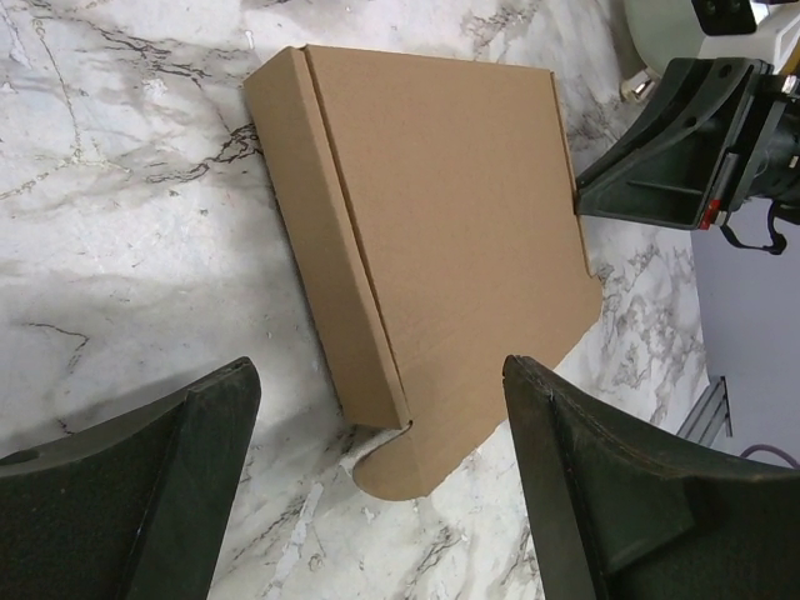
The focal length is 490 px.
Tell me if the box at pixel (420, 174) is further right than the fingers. Yes
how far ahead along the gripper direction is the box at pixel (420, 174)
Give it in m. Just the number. 0.080
